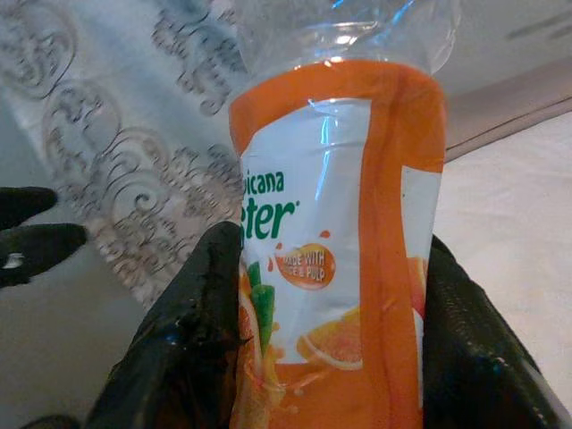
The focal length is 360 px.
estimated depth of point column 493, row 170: 47.0 cm
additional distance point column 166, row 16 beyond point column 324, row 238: 31.1 cm
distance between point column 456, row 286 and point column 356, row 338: 2.1 cm
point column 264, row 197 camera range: 6.8 cm
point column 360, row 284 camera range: 6.1 cm
